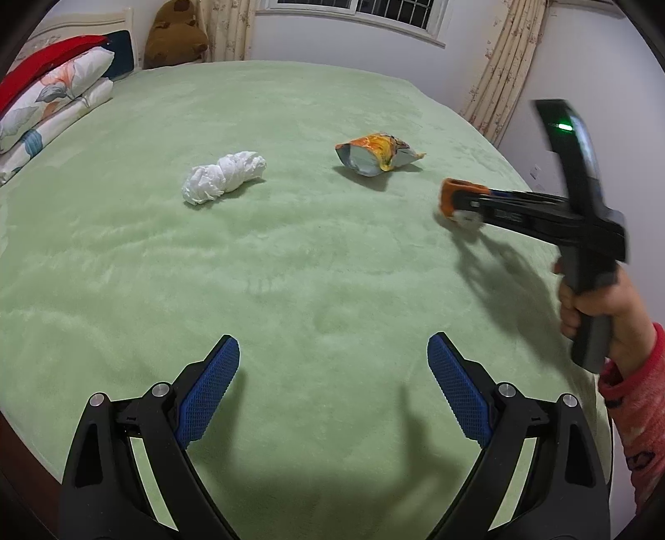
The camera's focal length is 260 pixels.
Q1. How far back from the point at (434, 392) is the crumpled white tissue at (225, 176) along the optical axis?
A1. Approximately 72 mm

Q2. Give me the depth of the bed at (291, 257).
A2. Approximately 196 mm

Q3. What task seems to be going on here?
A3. Someone seems to be using a hand-held gripper to pick up small items of litter from a bed.

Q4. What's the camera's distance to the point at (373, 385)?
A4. Approximately 141 mm

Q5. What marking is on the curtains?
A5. The curtains have a floral pattern on a light beige background.

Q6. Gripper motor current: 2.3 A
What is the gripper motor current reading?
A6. The gripper motor current is 2.3 A.

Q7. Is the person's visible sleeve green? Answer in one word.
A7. No

